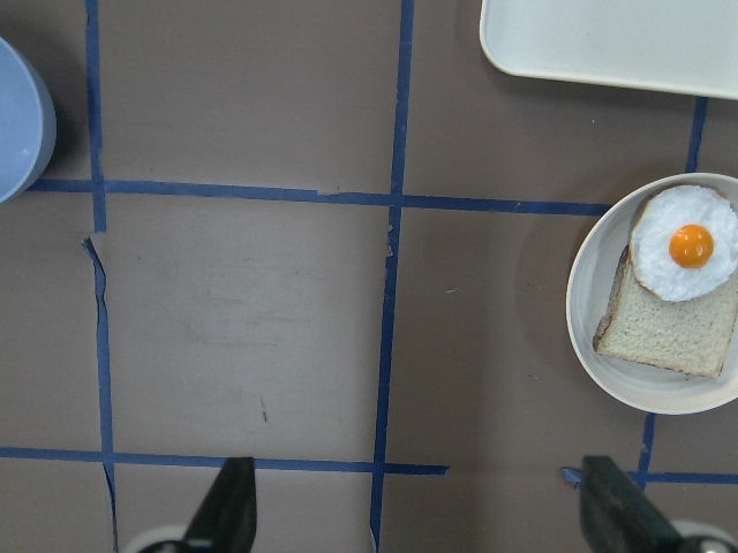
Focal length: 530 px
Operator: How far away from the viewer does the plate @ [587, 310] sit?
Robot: 445 mm
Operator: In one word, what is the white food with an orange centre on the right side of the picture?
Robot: Egg
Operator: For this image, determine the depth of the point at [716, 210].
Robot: 417 mm
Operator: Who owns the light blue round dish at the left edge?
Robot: I can't tell from the photo who owns it.
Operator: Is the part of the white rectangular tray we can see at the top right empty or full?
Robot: It looks empty
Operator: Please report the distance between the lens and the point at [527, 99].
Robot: 422 mm
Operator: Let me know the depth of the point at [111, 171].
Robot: 426 mm
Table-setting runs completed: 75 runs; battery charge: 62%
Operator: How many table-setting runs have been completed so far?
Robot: 75 runs
